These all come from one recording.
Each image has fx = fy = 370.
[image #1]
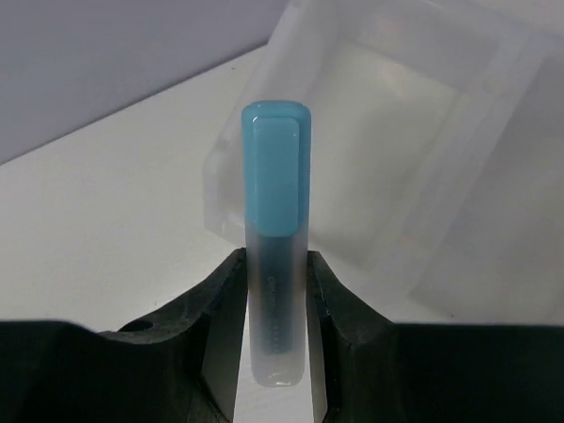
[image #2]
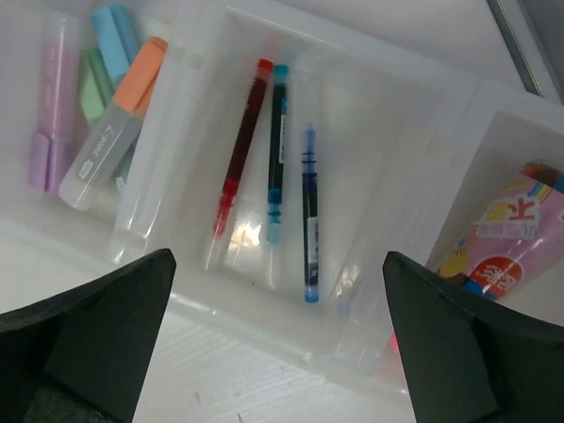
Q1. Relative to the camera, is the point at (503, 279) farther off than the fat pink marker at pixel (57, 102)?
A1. No.

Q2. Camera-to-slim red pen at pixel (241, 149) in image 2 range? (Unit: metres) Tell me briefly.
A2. 0.237 m, roughly.

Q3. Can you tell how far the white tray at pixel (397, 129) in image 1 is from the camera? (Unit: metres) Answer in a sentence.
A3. The white tray at pixel (397, 129) in image 1 sits about 0.259 m away.

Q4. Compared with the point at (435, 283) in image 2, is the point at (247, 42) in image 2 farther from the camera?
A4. Yes.

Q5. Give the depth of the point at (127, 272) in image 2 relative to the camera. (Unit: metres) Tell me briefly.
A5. Around 0.115 m.

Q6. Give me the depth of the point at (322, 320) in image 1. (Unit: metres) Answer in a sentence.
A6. It's roughly 0.079 m from the lens.

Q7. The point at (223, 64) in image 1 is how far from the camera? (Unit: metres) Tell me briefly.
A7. 0.295 m, roughly.

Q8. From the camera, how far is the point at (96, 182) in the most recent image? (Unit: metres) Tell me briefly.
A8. 0.241 m, roughly.

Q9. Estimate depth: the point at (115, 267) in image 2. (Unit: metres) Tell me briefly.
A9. About 0.186 m from the camera.

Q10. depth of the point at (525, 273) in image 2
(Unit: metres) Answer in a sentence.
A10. The depth is 0.189 m.

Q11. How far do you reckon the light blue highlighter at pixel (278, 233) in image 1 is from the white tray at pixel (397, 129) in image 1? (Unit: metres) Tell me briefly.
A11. Close to 0.170 m.

